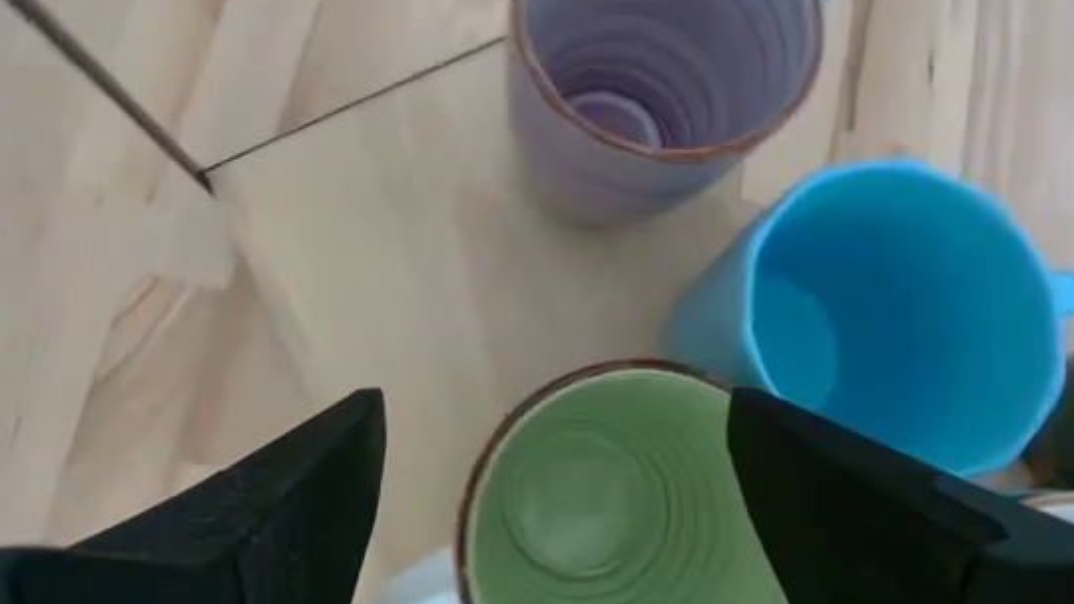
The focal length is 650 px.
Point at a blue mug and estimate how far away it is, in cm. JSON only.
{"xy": [887, 317], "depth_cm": 22.7}
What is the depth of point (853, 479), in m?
0.074
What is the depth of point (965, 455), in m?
0.171
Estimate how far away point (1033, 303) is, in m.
0.176
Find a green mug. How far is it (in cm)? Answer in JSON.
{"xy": [618, 517], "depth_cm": 24.9}
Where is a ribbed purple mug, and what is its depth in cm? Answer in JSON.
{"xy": [670, 68], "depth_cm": 24.5}
